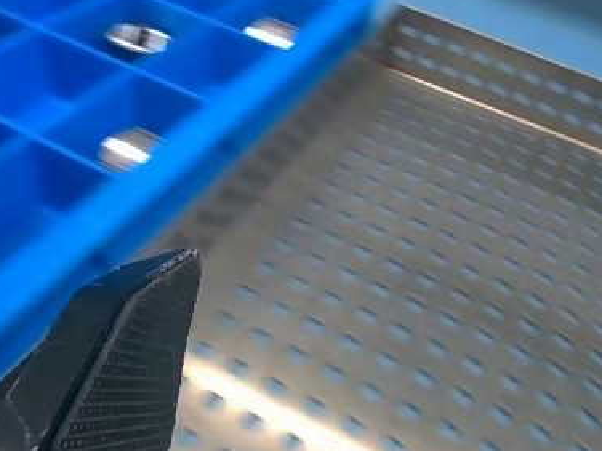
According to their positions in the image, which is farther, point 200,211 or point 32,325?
point 200,211

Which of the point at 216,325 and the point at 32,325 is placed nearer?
the point at 32,325

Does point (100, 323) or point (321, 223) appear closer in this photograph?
point (100, 323)

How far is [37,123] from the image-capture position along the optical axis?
0.302 metres

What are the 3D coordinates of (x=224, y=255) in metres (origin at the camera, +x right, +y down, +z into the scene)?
(-0.031, 0.012, 0.266)

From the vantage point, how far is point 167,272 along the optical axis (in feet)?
0.293

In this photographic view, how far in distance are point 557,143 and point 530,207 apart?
6.0 centimetres

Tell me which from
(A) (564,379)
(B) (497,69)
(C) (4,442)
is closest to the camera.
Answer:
(C) (4,442)

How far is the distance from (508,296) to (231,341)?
0.119 meters

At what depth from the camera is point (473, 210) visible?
12.01 inches

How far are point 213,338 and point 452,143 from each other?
0.173 metres

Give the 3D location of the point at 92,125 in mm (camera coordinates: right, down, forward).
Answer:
(-86, -42, 267)

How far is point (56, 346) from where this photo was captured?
0.071 metres

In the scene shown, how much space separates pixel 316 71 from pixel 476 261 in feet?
0.384

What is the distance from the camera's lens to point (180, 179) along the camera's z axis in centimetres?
21.8

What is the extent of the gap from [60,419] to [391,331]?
0.198 m

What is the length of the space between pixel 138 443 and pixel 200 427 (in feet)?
0.473

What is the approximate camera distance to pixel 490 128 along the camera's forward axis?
13.78 inches

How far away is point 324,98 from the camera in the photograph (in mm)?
343

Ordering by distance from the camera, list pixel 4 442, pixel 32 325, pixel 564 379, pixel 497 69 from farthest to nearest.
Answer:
pixel 497 69
pixel 564 379
pixel 32 325
pixel 4 442

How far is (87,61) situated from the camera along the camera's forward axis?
0.287 meters

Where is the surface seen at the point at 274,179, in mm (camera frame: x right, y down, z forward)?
(-12, -22, 297)

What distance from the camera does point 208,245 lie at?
26.5cm
